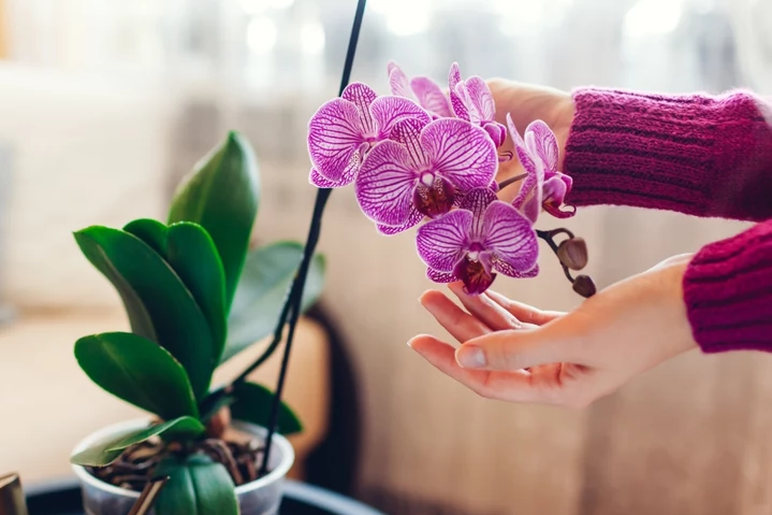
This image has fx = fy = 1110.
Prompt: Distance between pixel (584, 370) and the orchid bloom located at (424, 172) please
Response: 0.144 m.

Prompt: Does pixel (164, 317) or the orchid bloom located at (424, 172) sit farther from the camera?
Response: Pixel (164, 317).

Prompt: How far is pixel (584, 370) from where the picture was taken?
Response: 0.613 m.

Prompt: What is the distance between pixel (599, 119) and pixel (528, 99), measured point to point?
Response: 0.068 m.

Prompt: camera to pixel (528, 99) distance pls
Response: 0.717 m.

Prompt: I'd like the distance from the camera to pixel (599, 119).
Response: 0.661 m.

